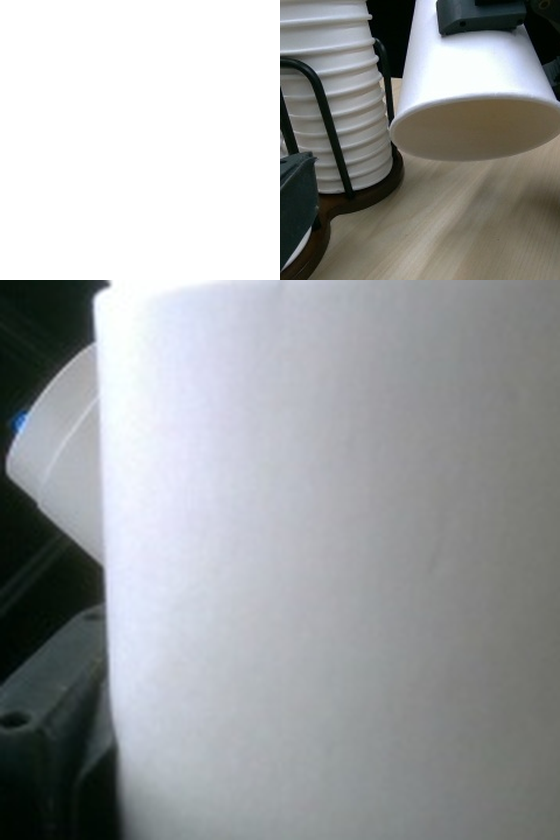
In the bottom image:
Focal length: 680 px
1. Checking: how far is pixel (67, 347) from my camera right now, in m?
1.661 metres
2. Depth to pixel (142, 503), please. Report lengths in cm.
6.2 centimetres
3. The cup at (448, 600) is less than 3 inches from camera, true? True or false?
True
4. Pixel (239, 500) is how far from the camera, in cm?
5.4 centimetres
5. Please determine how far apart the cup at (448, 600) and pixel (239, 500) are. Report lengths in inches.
0.7 inches
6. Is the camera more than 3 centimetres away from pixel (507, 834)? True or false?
True
